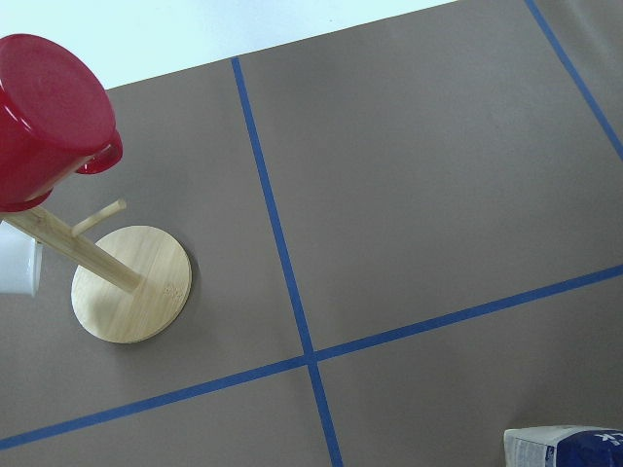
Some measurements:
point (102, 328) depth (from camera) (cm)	45.7
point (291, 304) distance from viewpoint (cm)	46.5
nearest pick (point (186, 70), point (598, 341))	point (598, 341)
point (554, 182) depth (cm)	49.4
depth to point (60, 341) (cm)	46.6
